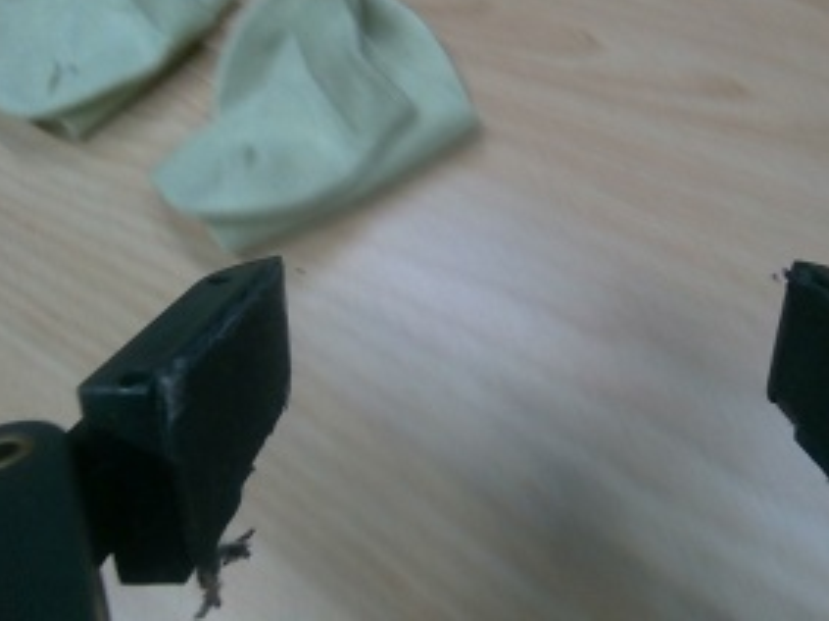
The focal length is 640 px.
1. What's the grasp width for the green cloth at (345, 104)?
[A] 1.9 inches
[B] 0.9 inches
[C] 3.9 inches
[C]
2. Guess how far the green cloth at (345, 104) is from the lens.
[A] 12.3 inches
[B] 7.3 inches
[B]
